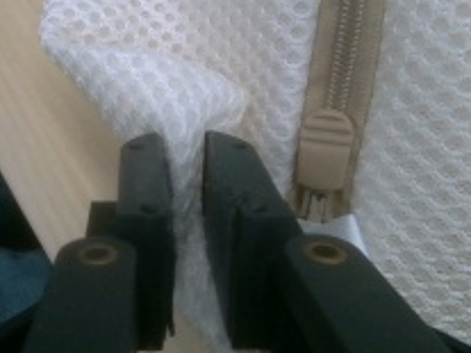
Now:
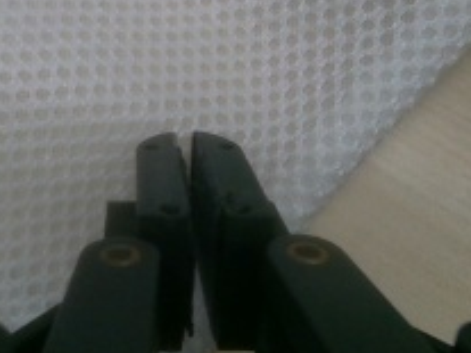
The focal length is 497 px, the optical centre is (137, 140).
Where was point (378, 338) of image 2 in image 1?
on the gripper
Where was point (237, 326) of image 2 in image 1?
on the gripper
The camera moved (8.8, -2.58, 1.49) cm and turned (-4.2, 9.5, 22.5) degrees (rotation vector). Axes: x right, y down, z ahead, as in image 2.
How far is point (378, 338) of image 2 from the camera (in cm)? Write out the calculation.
Same point in image 1: it moves with the camera, so can't triangulate
Depth ≈ 5.3 cm
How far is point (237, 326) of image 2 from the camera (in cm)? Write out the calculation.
Same point in image 1: it moves with the camera, so can't triangulate
Depth ≈ 7.4 cm
